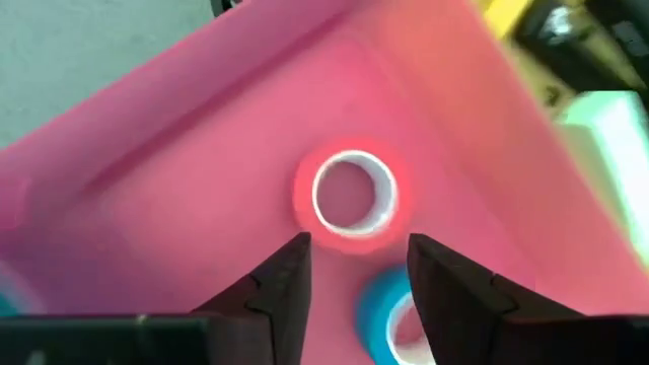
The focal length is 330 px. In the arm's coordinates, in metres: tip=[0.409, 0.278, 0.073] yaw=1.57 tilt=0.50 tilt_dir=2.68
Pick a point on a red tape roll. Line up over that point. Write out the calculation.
Red tape roll: pixel (348, 199)
Spot straight below the gripper: (325, 235)
Error right in the image ≈ 0.018 m
Error up in the image ≈ 0.019 m
Image right, in the arm's axes = (cos(yaw), sin(yaw)) = (cos(1.57), sin(1.57)) = (0.001, 1.000)
Image up, in the arm's axes = (-sin(yaw), cos(yaw)) = (-1.000, 0.001)
Move = error right * image right + error up * image up = 0.018 * (0.001, 1.000) + 0.019 * (-1.000, 0.001) = (-0.019, 0.018) m
New position = tip + move = (0.409, 0.278) + (-0.019, 0.018) = (0.390, 0.296) m
Distance to move = sqrt((-0.019)^2 + 0.018^2) = 0.026 m
Lined up before moving (within 0.02 m)? 0.026 >= 0.02, so no
